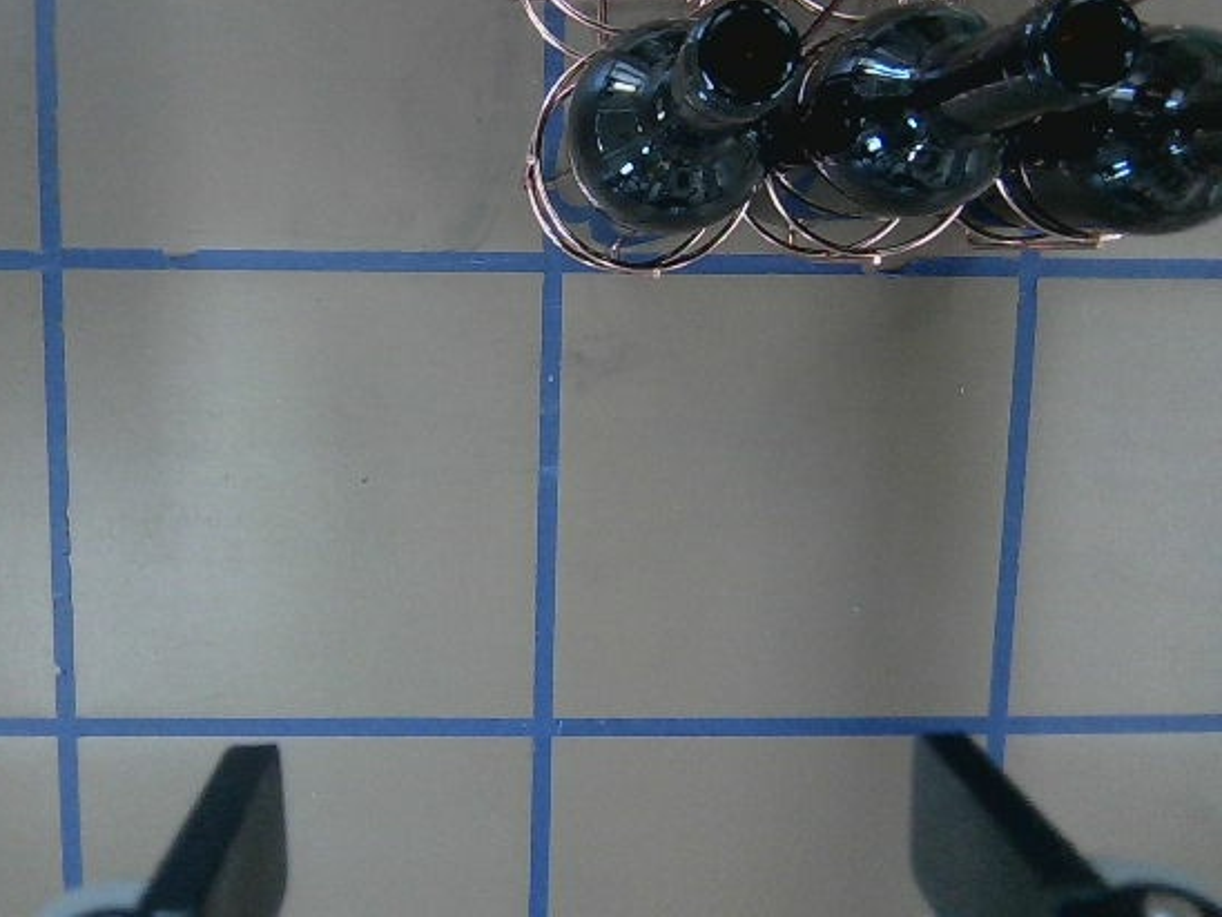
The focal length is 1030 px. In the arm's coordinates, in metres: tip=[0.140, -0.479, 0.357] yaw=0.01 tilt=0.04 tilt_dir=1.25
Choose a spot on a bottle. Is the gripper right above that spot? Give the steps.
Bottle: pixel (674, 148)
Going straight down, the gripper lands at: (531, 456)
Offset right in the image ≈ 0.040 m
Offset up in the image ≈ 0.121 m
Image right, in the arm's axes = (cos(yaw), sin(yaw)) = (cos(0.01), sin(0.01)) = (1.000, 0.010)
Image up, in the arm's axes = (-sin(yaw), cos(yaw)) = (-0.010, 1.000)
Move = offset right × image right + offset up × image up = 0.040 × (1.000, 0.010) + 0.121 × (-0.010, 1.000) = (0.039, 0.121) m
Target = tip + move = (0.140, -0.479) + (0.039, 0.121) = (0.179, -0.358) m
Distance to move = √(0.039² + 0.121²) = 0.127 m
Lined up (within 0.02 m)? 0.127 ≥ 0.02, so no
